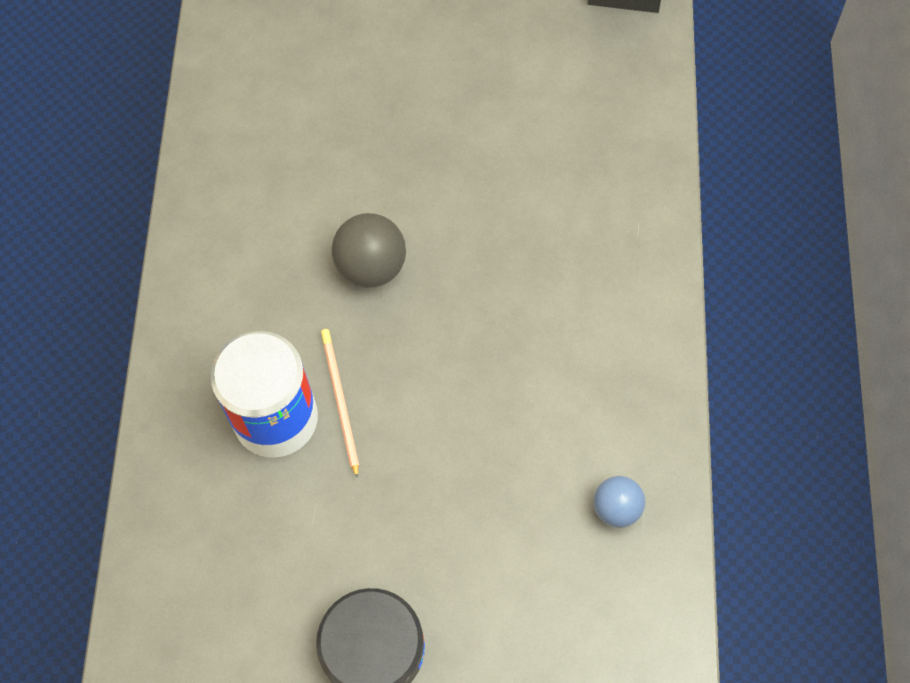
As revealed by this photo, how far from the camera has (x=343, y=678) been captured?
105.2cm

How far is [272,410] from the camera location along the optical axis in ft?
3.499

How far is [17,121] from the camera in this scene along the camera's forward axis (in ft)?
6.651

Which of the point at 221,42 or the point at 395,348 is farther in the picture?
the point at 221,42

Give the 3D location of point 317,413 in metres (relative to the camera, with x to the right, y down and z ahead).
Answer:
(-0.120, 0.063, 1.172)

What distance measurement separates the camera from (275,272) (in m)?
1.236

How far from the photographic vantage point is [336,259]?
1.188 meters

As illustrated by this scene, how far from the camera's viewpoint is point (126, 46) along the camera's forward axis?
2.077m

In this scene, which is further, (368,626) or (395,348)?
(395,348)

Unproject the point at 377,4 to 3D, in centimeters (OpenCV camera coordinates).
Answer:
(-7.8, -33.9, 135.4)

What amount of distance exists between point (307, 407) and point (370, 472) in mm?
85

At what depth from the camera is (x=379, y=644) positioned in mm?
1062

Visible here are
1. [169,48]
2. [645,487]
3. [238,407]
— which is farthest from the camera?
[169,48]

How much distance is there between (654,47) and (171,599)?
2.279 feet

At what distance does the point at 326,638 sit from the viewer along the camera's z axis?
106.5 cm

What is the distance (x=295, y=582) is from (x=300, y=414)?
0.459 feet

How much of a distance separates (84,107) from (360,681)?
126.0cm
